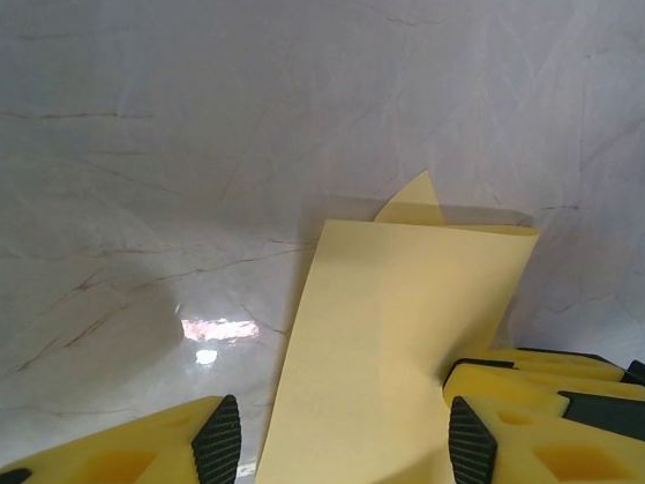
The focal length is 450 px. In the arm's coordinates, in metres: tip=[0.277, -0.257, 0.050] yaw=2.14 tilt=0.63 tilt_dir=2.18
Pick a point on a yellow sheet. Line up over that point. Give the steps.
Yellow sheet: pixel (406, 291)
Where the gripper would land: (268, 343)
Gap right in the image: about 0.046 m
Gap up in the image: about 0.001 m
Image right, in the arm's axes = (cos(yaw), sin(yaw)) = (cos(2.14), sin(2.14)) = (-0.539, 0.842)
Image up, in the arm's axes = (-sin(yaw), cos(yaw)) = (-0.842, -0.539)
Move = gap right * image right + gap up * image up = 0.046 * (-0.539, 0.842) + 0.001 * (-0.842, -0.539) = (-0.026, 0.038) m
New position = tip + move = (0.277, -0.257) + (-0.026, 0.038) = (0.251, -0.219) m
Length of the move = sqrt((-0.026)^2 + 0.038^2) = 0.046 m
Already lined up (within 0.02 m)? 0.046 >= 0.02, so no
